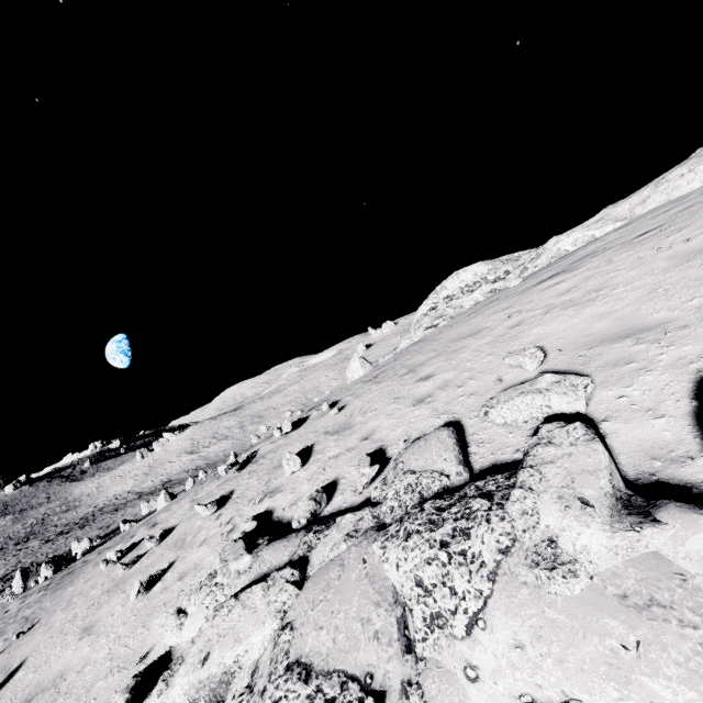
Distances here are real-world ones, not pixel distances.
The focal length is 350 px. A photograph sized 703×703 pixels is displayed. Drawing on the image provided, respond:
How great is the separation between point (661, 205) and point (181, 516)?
17.0 m

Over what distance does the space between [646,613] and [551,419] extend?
2484mm

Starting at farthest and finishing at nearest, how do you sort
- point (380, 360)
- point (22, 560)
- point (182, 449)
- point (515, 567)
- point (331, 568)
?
point (182, 449) > point (22, 560) > point (380, 360) > point (331, 568) > point (515, 567)

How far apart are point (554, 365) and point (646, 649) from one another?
13.5 ft

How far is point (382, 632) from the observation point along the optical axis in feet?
9.82

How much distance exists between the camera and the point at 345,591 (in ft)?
11.2

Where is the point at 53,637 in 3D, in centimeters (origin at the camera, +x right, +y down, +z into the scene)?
(-623, 598, 734)

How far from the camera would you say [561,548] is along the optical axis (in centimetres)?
262

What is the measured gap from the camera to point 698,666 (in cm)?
184

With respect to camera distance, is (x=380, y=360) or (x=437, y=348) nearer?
(x=437, y=348)

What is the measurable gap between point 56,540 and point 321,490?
180ft

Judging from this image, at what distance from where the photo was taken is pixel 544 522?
9.31 ft

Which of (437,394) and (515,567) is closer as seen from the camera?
(515,567)

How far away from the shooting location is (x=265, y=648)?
356 cm

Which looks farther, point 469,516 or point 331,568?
point 331,568

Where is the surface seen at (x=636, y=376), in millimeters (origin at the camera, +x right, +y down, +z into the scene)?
(3465, 300, 4273)

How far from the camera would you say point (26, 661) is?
23.1 ft

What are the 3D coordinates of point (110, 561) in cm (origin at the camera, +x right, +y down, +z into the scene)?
(-644, 562, 939)

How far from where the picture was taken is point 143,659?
4.96m

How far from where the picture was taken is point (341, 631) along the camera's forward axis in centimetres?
311

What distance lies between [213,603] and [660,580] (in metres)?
4.90

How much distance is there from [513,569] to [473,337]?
6.69 m

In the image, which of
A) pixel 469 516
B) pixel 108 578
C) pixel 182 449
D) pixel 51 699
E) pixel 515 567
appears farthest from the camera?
pixel 182 449
